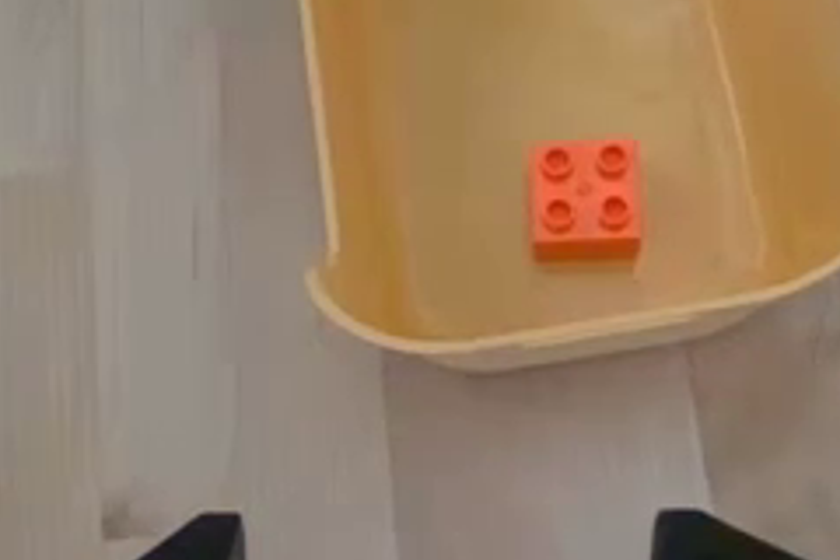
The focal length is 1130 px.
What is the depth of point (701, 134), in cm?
35.8
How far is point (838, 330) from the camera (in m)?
0.341
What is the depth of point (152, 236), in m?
0.388
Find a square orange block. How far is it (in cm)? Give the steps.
Location: (589, 197)
Endpoints: (586, 141), (586, 257)
Size in pixels = 257 − 141 = 116 px
True size ≈ 3.6 cm
Distance from the camera = focal length × true size / size in pixels = 1130 × 3.6 / 116 = 35.1 cm
